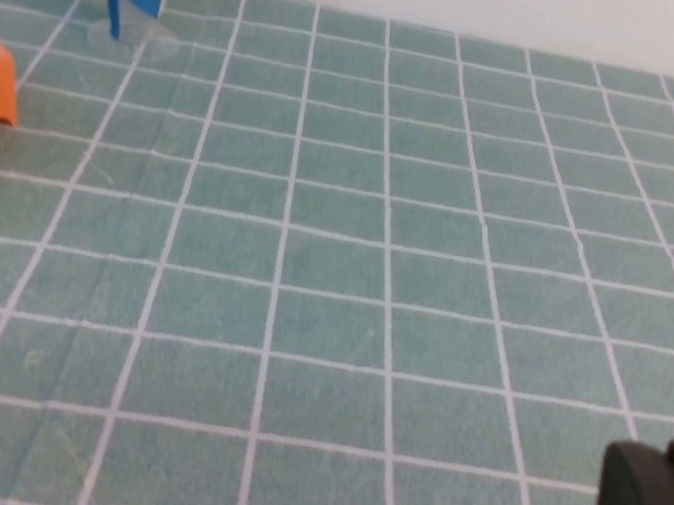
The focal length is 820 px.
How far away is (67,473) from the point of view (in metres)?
0.269

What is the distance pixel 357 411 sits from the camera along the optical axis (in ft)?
1.038

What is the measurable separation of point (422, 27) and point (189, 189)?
27.4 cm

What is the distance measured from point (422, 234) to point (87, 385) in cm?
18.6

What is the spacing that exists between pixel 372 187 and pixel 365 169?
0.052 feet

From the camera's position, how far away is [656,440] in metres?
0.338

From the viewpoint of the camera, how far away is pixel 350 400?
0.319 meters

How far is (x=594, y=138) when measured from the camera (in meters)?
0.529

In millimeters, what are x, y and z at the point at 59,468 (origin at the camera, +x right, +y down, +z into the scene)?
(-91, 72, 270)

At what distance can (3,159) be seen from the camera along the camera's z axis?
388mm

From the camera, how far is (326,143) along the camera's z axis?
0.460 meters

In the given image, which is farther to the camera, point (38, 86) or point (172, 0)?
point (172, 0)

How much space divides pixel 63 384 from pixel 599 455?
0.207 m

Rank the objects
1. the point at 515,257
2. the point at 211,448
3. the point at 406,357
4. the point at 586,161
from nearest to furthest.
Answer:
the point at 211,448 → the point at 406,357 → the point at 515,257 → the point at 586,161

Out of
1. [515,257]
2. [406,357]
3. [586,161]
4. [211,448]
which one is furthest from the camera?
[586,161]

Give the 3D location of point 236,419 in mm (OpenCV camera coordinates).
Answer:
(-37, 62, 300)

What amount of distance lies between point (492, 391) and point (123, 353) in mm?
150

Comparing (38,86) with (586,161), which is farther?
(586,161)

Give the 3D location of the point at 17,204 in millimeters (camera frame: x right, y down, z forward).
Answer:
(-142, -21, 366)

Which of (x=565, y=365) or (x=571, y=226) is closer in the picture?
(x=565, y=365)

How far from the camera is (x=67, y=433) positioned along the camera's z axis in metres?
0.281

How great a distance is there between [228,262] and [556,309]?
15.6cm

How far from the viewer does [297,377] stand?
0.323m
